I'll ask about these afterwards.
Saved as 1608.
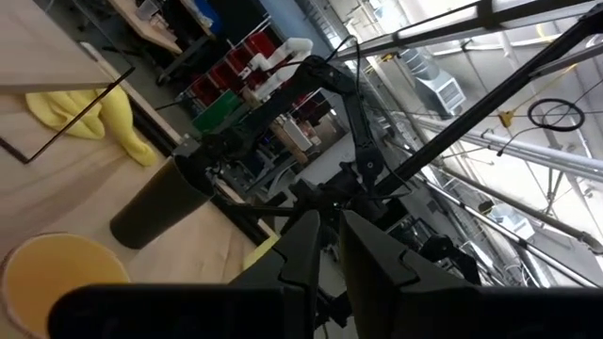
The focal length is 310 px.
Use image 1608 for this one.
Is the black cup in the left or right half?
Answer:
Left.
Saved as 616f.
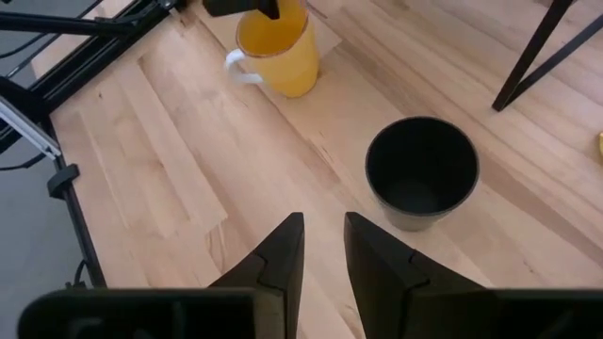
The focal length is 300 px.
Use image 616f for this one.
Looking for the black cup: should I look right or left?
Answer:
Right.
